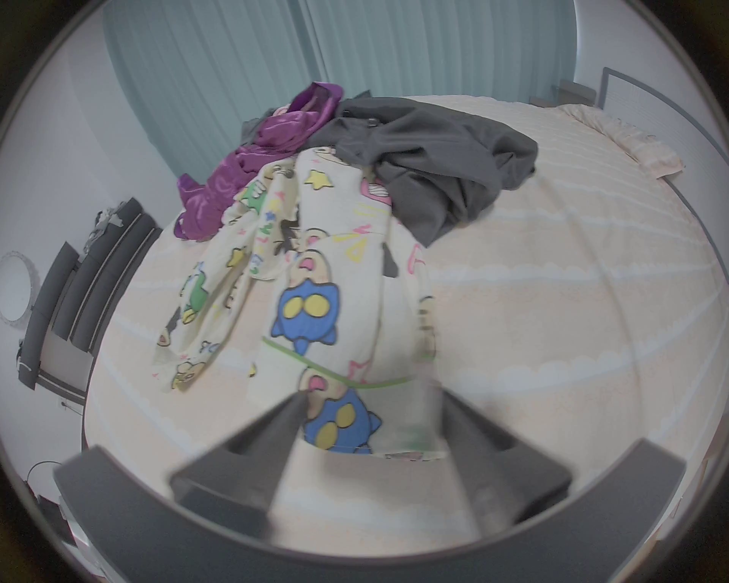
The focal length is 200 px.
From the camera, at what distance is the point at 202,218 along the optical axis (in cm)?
19.9

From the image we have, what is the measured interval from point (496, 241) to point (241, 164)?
0.251 m

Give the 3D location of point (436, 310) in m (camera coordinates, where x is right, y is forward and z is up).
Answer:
(0.047, 0.122, -0.012)

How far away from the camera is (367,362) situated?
104 mm

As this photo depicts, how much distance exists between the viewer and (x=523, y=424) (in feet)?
0.246

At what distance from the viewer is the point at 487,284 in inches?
4.95

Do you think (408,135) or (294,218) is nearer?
(408,135)

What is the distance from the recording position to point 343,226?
0.390 ft

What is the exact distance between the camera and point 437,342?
0.362 feet

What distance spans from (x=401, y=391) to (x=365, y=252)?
82 millimetres

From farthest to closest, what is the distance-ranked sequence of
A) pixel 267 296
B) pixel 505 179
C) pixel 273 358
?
pixel 505 179 → pixel 267 296 → pixel 273 358

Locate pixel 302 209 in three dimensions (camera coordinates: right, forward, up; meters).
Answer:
(-0.043, 0.128, 0.057)

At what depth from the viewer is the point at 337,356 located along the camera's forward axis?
0.320ft

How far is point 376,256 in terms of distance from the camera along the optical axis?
0.118m

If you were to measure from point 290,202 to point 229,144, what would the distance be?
173.6 cm

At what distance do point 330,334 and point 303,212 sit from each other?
0.274 ft

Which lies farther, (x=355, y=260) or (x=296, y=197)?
(x=296, y=197)

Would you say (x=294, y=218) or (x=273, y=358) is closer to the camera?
(x=273, y=358)

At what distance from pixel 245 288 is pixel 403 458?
16.8 cm

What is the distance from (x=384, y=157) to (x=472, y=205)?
8.3cm

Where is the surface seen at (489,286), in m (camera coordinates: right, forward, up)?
(0.088, 0.124, 0.004)

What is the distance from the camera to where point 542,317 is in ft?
0.340

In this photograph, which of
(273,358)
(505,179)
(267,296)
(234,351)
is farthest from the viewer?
(505,179)
